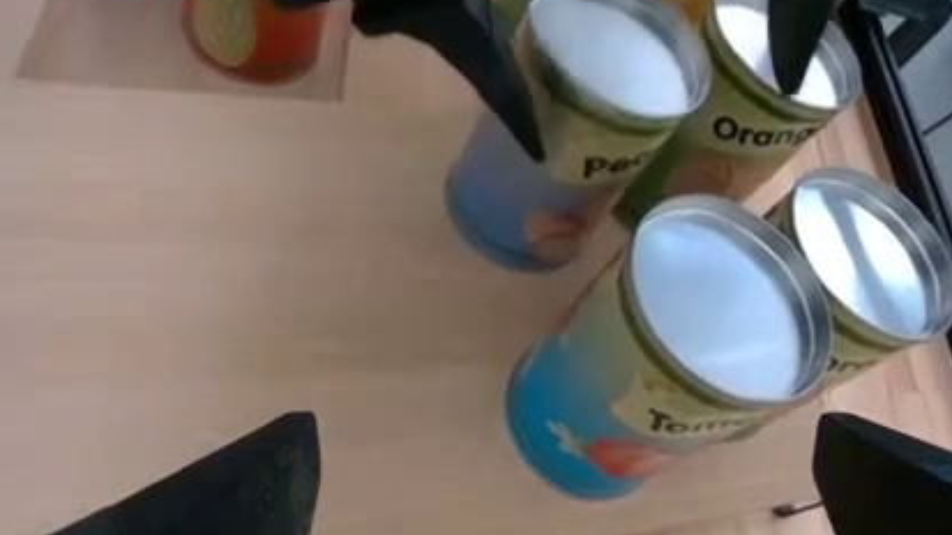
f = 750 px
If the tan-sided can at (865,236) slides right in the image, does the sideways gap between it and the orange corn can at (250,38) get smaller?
no
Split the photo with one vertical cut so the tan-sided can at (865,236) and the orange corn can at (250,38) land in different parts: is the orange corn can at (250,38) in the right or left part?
left
